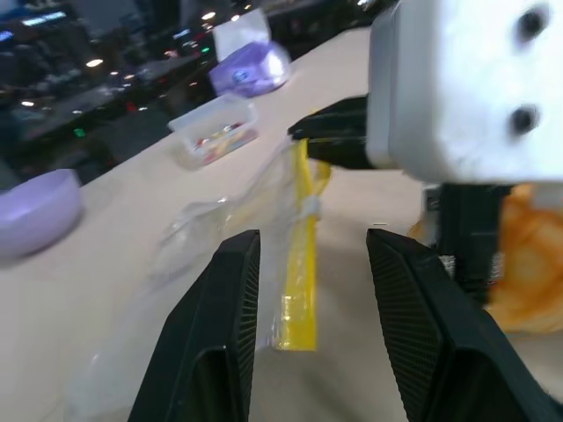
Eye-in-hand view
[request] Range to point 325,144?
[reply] 14.6 centimeters
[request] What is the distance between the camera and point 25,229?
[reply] 36.8 centimeters
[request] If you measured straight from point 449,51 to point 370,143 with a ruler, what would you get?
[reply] 2.4 centimeters
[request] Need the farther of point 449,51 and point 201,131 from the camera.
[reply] point 201,131
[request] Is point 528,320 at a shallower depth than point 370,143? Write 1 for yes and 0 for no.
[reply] 0
